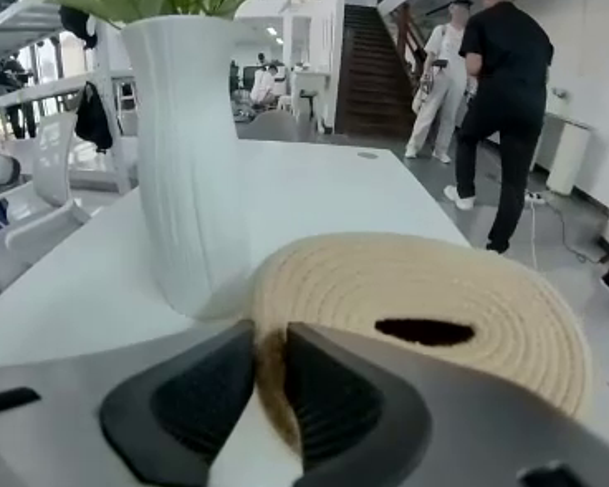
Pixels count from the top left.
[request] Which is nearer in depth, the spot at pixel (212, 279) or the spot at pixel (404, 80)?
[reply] spot at pixel (212, 279)
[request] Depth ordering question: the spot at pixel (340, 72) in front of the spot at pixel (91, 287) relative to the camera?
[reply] No.
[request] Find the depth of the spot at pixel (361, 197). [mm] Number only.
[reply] 457
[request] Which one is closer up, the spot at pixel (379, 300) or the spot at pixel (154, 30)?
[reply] spot at pixel (154, 30)
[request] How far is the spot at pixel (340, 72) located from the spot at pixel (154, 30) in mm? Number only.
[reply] 3153
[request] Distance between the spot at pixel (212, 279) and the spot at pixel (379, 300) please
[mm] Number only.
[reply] 126
